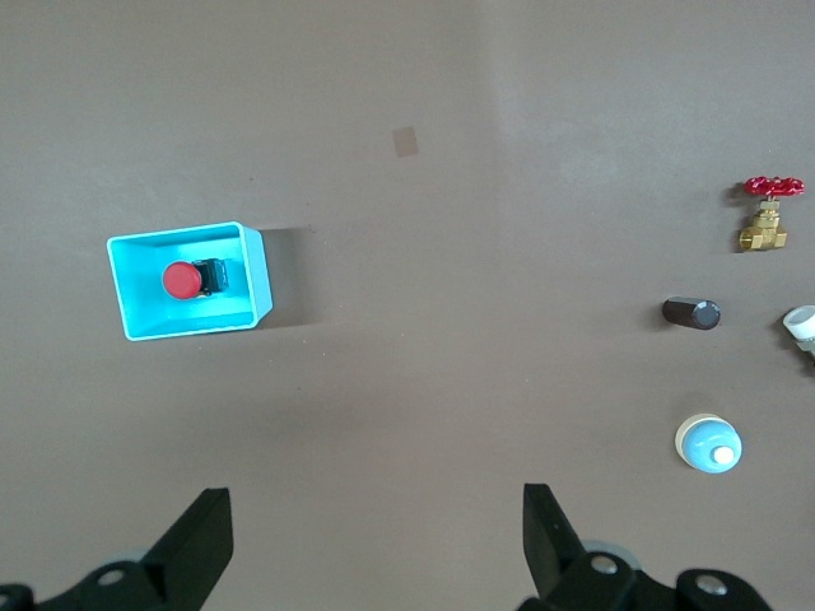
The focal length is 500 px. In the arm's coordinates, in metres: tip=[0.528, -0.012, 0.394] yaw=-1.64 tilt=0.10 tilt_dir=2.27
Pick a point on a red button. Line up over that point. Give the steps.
Red button: pixel (182, 279)
Spot straight below the gripper: (428, 309)
Gap right in the picture ≈ -0.245 m
Gap up in the picture ≈ 0.045 m
Picture right, in the arm's axes = (cos(yaw), sin(yaw)) = (cos(-1.64), sin(-1.64)) = (-0.069, -0.998)
Picture up, in the arm's axes = (-sin(yaw), cos(yaw)) = (0.998, -0.069)
Move = gap right × picture right + gap up × picture up = -0.245 × (-0.069, -0.998) + 0.045 × (0.998, -0.069) = (0.062, 0.241) m
Goal = tip + move = (0.528, -0.012) + (0.062, 0.241) = (0.590, 0.229) m
Distance to move = √(0.062² + 0.241²) = 0.249 m
Lined up already (within 0.02 m)? 0.249 ≥ 0.02, so no
